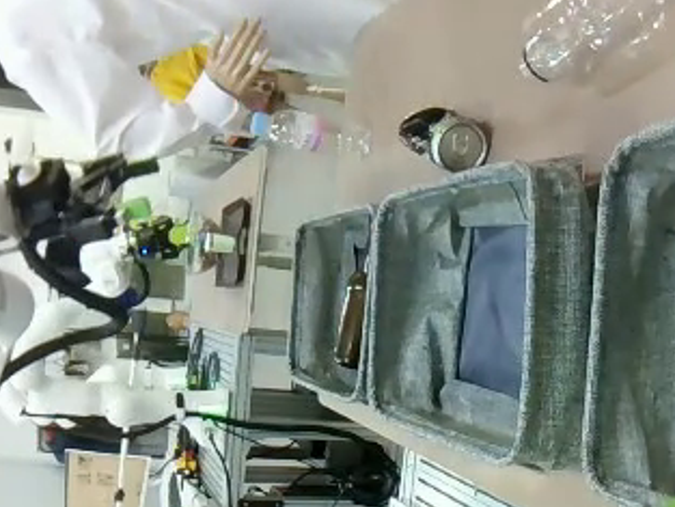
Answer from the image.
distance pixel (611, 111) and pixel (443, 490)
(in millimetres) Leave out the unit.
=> 666
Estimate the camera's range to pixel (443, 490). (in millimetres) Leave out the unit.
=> 1076
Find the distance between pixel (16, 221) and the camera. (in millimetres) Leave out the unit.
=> 882
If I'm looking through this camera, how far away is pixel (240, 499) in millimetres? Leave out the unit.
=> 2426
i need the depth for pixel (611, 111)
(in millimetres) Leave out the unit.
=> 597
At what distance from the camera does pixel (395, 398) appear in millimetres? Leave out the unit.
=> 782
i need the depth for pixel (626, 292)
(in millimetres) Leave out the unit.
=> 468
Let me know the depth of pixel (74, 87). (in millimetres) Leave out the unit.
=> 1204
